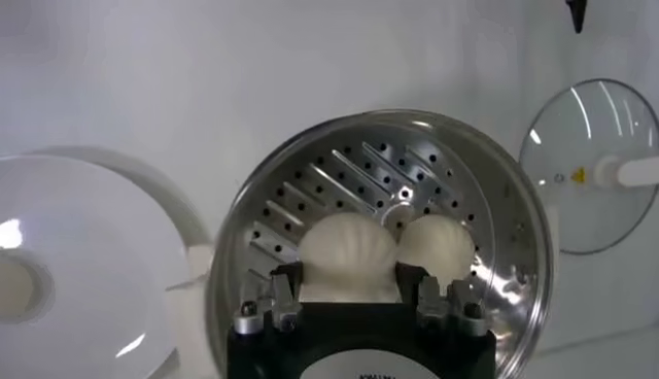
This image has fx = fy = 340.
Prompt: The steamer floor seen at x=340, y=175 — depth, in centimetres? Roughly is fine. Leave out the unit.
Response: 32

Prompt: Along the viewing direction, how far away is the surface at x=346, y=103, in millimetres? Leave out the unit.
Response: 474

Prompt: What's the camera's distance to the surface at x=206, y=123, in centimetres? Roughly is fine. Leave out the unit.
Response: 44

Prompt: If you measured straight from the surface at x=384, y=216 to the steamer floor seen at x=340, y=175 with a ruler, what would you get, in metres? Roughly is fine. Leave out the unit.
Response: 0.06

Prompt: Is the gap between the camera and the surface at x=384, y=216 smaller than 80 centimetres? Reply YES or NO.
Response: YES

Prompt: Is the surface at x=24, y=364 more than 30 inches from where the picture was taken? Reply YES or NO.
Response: NO

